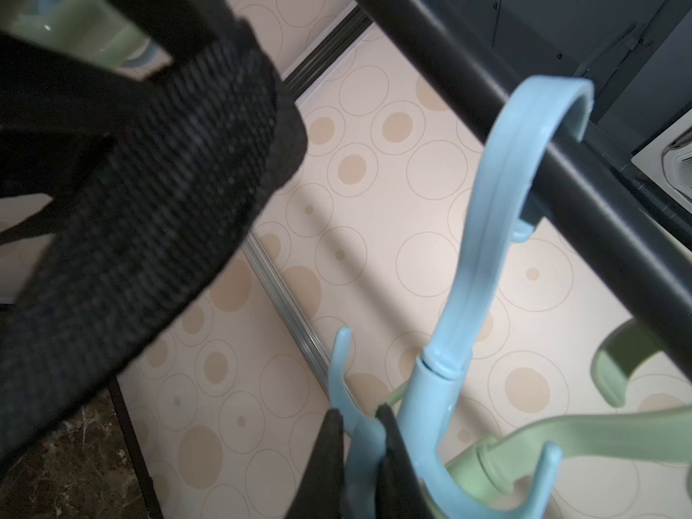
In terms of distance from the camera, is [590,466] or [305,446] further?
[305,446]

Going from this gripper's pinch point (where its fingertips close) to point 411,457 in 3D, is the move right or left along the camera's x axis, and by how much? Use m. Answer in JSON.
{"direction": "right", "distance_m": 0.018}

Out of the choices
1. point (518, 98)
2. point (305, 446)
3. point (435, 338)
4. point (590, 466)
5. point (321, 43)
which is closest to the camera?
point (518, 98)

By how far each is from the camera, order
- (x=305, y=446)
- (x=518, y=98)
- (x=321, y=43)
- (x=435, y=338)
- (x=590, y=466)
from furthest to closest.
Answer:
(x=321, y=43) > (x=305, y=446) > (x=590, y=466) > (x=435, y=338) > (x=518, y=98)

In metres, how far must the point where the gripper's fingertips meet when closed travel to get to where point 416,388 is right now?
0.02

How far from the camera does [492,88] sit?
8.4 cm

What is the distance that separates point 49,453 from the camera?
49.3cm

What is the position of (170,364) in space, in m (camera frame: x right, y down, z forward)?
(-0.374, 0.209, 0.636)

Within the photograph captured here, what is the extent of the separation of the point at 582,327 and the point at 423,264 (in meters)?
0.24

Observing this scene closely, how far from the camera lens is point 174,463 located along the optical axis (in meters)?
0.59

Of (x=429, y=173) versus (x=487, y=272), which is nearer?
(x=487, y=272)

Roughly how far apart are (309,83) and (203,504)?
801 mm

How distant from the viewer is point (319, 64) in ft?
1.95

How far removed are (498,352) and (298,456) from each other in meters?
0.38

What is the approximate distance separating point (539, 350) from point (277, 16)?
2.180ft

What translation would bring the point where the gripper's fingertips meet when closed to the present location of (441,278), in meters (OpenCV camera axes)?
(0.154, -0.021, 0.375)

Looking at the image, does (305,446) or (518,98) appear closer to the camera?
(518,98)

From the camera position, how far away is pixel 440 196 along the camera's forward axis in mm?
491

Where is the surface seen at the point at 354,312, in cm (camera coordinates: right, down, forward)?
(1.6, 8.7, 51.4)

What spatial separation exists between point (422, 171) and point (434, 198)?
54mm

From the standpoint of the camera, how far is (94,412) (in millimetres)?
578

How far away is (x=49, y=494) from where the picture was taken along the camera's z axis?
0.47m

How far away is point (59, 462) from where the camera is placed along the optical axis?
496mm

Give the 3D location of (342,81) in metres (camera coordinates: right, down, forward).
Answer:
(-0.005, -0.341, 0.593)

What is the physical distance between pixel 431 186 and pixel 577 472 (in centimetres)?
43.7

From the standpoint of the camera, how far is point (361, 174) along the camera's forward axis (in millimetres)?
547

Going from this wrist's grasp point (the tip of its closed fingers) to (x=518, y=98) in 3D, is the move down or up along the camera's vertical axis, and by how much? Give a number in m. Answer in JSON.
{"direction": "up", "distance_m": 0.087}
